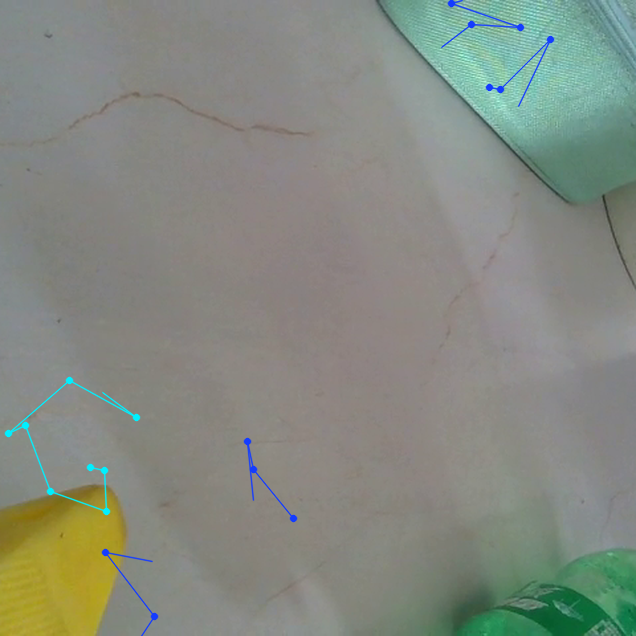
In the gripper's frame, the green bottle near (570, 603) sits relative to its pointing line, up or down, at 11 cm down.
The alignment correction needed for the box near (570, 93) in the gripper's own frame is 10 cm right and 6 cm up.
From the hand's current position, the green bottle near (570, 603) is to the right.
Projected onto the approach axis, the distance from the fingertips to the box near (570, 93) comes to 23 cm.
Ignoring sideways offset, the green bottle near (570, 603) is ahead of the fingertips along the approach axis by 6 cm.
